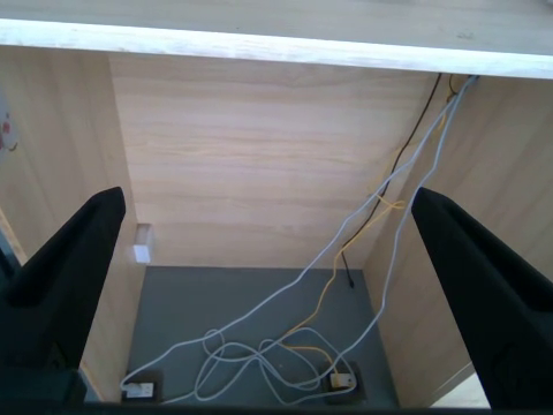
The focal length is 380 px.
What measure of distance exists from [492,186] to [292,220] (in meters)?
0.538

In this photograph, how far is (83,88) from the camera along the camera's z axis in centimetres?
63.1

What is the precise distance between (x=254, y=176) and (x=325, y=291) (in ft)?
1.619

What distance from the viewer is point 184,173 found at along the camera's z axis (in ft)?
3.262

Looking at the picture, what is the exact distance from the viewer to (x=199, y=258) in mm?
1245

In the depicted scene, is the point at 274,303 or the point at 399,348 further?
the point at 274,303

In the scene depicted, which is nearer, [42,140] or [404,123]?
[42,140]

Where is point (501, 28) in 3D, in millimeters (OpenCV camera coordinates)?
(185, -148, 336)

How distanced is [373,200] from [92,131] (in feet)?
2.516

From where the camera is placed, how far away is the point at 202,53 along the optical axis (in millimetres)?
270

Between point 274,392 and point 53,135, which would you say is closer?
point 53,135

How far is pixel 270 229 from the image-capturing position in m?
1.185

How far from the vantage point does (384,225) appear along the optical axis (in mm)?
1204

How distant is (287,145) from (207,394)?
70.6cm

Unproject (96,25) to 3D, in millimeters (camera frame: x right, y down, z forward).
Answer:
(-121, -122, 250)

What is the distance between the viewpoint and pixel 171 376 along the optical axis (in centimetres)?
104.6

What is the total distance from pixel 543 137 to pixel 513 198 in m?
0.115

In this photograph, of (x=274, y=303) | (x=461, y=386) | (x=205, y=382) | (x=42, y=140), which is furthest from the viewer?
(x=274, y=303)

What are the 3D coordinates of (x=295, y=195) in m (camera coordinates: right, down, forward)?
(0.053, -0.032, 1.096)

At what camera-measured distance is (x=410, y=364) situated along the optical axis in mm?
1054

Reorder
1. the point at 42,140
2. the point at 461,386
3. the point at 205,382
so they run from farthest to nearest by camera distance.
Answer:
the point at 205,382 > the point at 461,386 > the point at 42,140

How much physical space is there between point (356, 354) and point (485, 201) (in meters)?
0.614

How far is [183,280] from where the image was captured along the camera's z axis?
1236mm
